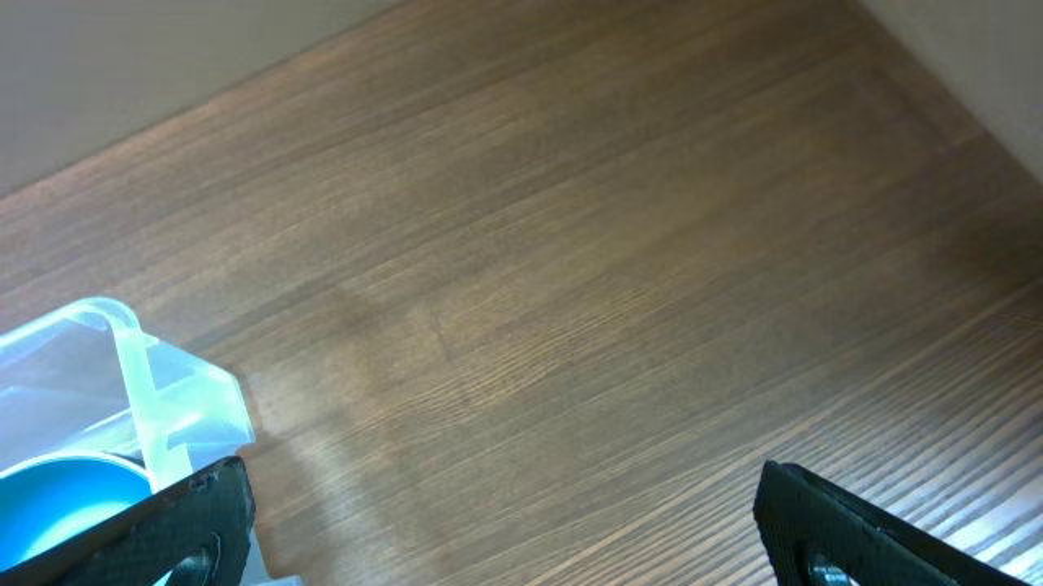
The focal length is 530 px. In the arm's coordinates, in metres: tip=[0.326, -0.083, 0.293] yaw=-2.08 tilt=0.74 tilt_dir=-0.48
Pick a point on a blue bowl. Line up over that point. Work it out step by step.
Blue bowl: at (67, 489)
Where the gripper would land: (531, 466)
Offset right in the picture ≈ -0.312 m
Offset up in the picture ≈ -0.017 m
Picture right, in the arm's axes = (cos(yaw), sin(yaw)) = (cos(-2.08), sin(-2.08)) = (-0.487, -0.873)
Picture up, in the arm's axes = (-sin(yaw), cos(yaw)) = (0.873, -0.487)
Move = offset right × picture right + offset up × picture up = -0.312 × (-0.487, -0.873) + (-0.017) × (0.873, -0.487) = (0.137, 0.281) m
Goal = tip + move = (0.326, -0.083) + (0.137, 0.281) = (0.463, 0.198) m
Length of the move = √(0.137² + 0.281²) = 0.313 m
Lined up already (within 0.02 m)? 0.313 ≥ 0.02, so no
